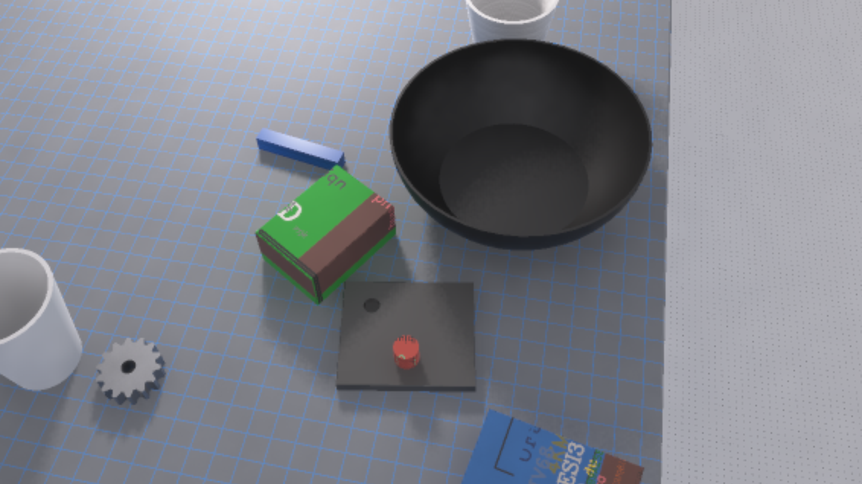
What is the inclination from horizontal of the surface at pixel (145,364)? 1°
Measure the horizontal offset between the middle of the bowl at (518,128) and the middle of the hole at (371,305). 15.7 centimeters
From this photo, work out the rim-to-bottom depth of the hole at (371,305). 0.5 centimeters
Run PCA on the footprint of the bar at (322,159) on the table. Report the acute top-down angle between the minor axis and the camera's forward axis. 21°
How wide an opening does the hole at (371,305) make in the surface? 1.2 centimeters
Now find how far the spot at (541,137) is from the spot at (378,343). 22.6 centimeters
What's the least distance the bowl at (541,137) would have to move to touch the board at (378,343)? 2.8 centimeters
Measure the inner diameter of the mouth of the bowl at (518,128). 18.6 centimeters
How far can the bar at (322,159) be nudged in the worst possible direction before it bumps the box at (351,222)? 2.0 centimeters
